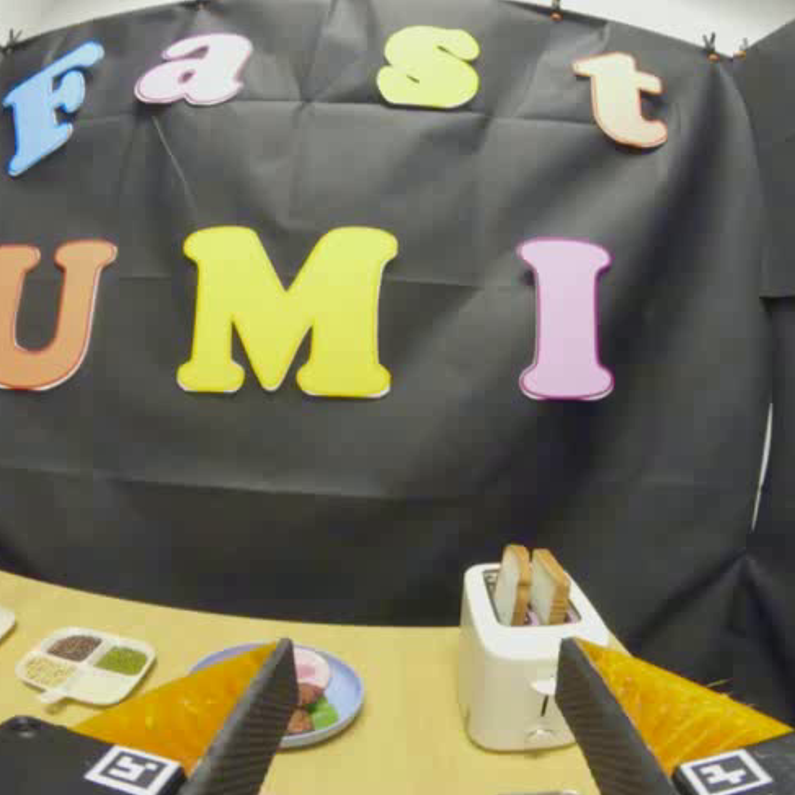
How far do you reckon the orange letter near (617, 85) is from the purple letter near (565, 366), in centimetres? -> 76.3 cm.
